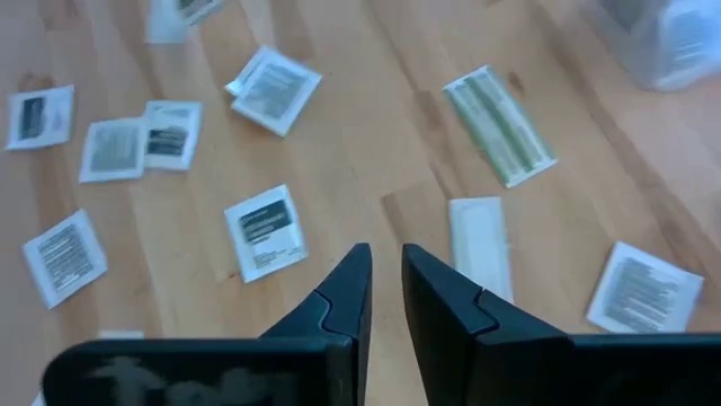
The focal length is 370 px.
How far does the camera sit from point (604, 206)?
244 mm

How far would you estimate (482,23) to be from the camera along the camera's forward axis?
0.28 meters

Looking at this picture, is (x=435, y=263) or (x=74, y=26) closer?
(x=435, y=263)

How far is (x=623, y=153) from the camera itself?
0.25 metres

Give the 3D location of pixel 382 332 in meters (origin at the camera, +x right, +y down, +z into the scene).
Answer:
(0.016, 0.087, 0.241)

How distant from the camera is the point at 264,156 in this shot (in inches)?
10.93

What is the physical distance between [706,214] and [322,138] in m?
0.26

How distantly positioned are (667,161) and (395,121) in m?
0.19

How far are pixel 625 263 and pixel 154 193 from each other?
0.34 meters

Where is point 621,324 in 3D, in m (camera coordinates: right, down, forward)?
(0.164, 0.077, 0.226)

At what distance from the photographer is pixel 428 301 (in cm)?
8.1

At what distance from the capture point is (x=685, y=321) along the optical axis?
0.22 metres

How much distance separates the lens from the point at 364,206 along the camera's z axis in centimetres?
26.1

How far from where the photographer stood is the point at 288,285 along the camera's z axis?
254mm

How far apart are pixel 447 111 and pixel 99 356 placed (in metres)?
0.27

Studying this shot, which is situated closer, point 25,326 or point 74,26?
point 25,326

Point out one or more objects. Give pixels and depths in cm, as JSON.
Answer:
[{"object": "dark-patched square packet", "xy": [265, 230], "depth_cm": 26.3}, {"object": "white strip", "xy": [479, 241], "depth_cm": 24.7}, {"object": "greenish strip", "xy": [500, 122], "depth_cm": 26.4}]

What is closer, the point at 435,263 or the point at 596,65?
the point at 435,263
